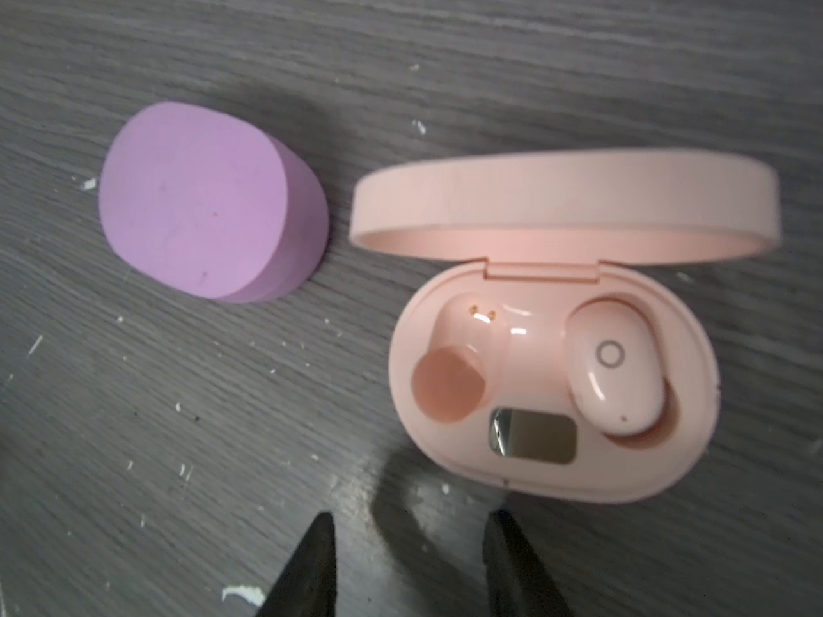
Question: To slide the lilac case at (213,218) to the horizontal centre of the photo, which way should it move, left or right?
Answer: right

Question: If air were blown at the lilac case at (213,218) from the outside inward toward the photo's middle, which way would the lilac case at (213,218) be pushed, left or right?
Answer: right

